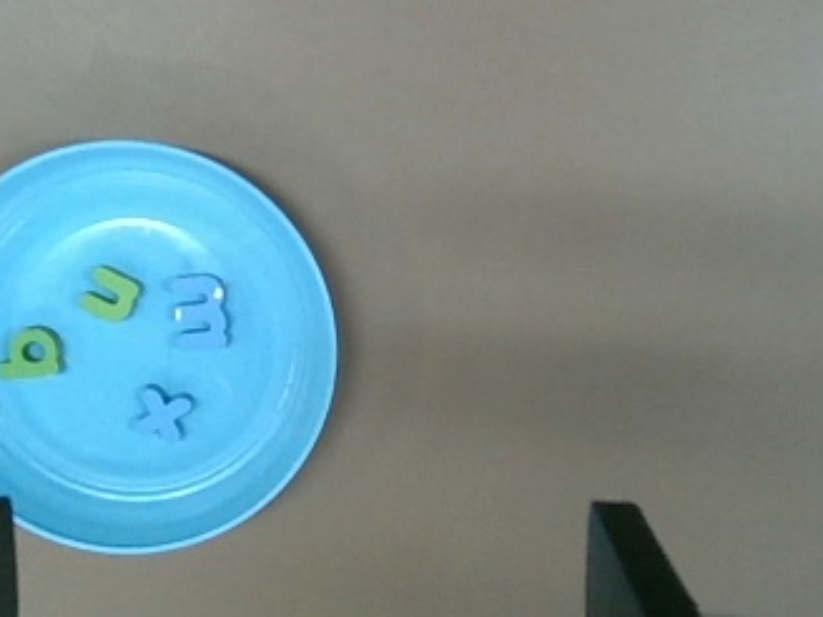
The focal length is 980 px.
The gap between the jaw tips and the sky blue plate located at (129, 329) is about 0.330 m.
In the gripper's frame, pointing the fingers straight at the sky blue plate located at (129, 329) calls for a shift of 0.104 m to the left and 0.034 m down.
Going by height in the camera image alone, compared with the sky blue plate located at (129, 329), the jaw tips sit lower.
